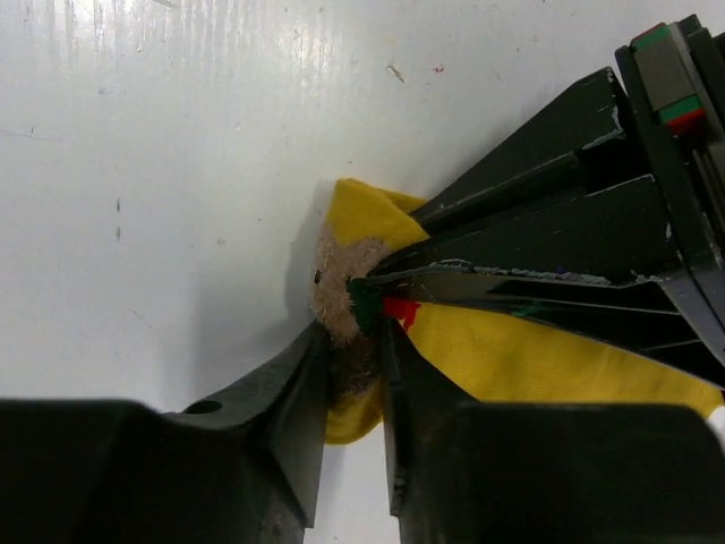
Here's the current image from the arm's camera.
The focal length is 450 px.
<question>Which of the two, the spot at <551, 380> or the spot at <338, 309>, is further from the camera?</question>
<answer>Farther: the spot at <551, 380></answer>
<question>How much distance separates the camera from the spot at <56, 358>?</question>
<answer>Looks like 128 millimeters.</answer>
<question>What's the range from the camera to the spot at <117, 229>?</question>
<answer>Its depth is about 123 millimeters.</answer>
